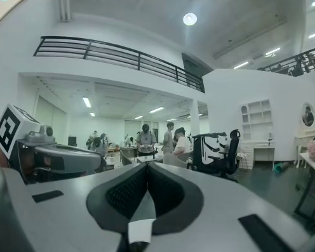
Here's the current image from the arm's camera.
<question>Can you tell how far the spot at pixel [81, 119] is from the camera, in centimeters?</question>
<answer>545.4 cm.</answer>
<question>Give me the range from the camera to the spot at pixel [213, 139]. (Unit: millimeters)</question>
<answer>2668 mm.</answer>
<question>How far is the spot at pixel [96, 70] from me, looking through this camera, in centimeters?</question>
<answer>184.3 cm.</answer>
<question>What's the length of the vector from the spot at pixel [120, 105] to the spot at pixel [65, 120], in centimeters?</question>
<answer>413.1 cm.</answer>
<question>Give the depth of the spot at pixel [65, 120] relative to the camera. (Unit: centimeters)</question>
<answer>451.4 cm.</answer>
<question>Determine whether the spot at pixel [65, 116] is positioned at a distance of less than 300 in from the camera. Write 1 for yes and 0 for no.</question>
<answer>1</answer>
